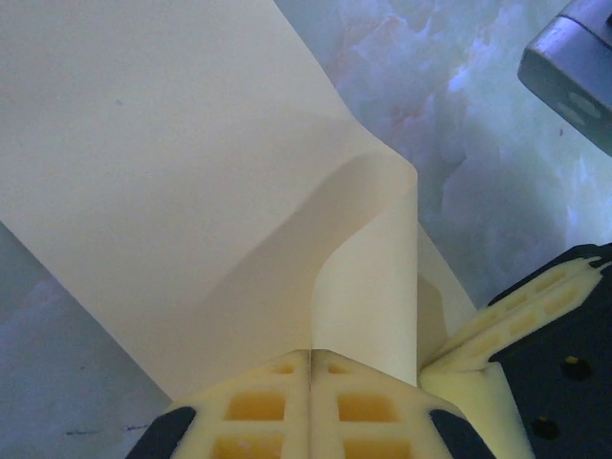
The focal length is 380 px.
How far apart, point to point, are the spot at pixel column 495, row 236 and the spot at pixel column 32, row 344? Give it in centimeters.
About 15.7 centimeters.

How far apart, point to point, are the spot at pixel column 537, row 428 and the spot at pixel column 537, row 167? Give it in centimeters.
About 11.9 centimeters.

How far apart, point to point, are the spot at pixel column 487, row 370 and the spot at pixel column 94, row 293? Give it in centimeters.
About 10.0 centimeters.

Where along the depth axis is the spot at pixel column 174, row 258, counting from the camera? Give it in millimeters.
About 100 millimeters.

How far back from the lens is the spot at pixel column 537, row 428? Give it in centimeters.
About 9.3 centimeters.

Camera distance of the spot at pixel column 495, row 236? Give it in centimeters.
About 15.3 centimeters.

